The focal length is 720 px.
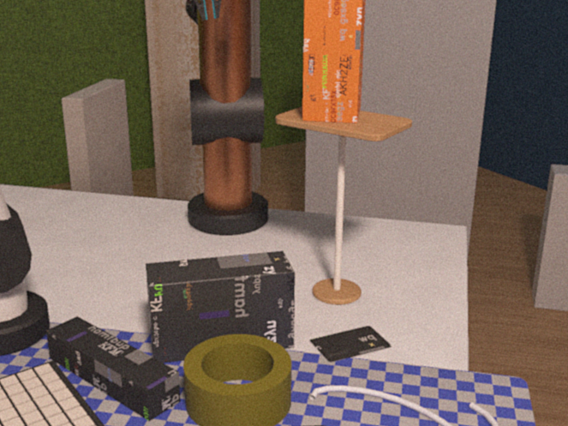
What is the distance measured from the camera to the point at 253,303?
2.725 ft

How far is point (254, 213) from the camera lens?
1.185m

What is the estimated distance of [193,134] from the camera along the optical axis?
1.127 metres

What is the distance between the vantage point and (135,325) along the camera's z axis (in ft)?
2.996

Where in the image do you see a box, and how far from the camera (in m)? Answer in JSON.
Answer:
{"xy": [115, 367], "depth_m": 0.755}

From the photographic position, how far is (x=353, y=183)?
277.3cm

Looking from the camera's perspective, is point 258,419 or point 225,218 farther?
point 225,218

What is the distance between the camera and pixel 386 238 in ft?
3.850

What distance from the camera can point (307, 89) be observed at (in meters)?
0.875

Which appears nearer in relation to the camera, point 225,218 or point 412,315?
point 412,315

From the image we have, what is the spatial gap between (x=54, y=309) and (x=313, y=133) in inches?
74.22

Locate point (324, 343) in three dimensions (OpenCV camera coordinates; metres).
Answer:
(0.049, 0.158, 0.876)

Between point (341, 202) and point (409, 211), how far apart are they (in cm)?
186.4

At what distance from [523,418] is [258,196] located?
0.628 metres

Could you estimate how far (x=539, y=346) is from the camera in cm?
258.9

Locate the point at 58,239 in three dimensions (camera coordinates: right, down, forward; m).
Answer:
(-0.366, 0.043, 1.161)

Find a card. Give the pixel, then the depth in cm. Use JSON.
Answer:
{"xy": [349, 344], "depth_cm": 87.4}

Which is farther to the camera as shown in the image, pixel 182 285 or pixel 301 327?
pixel 301 327

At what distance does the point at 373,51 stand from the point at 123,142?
105.8 cm
